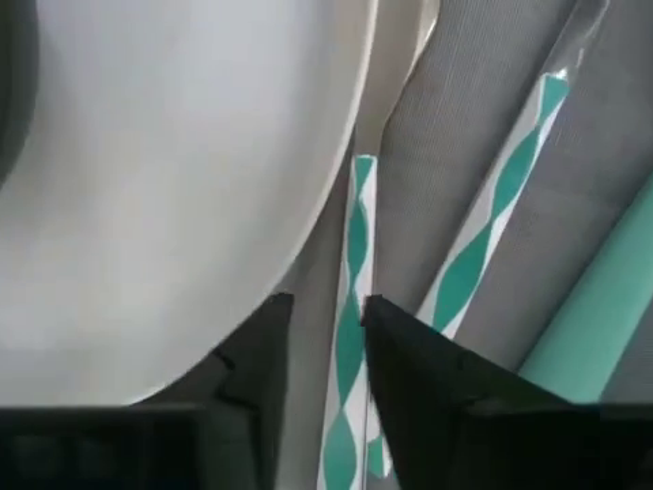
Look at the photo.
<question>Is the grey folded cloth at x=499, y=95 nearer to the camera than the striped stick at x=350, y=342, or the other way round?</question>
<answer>grey folded cloth</answer>
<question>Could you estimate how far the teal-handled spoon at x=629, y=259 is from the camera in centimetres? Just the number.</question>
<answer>10.6</answer>
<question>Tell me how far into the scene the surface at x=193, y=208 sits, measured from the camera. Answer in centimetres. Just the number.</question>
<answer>13.7</answer>
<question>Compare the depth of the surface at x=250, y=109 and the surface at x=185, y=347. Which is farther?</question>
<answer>surface at x=185, y=347</answer>
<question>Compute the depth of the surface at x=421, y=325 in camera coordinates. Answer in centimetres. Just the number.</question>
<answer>8.7</answer>
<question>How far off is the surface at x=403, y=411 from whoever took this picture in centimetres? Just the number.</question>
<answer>8.0</answer>
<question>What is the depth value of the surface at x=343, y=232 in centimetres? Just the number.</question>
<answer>12.8</answer>
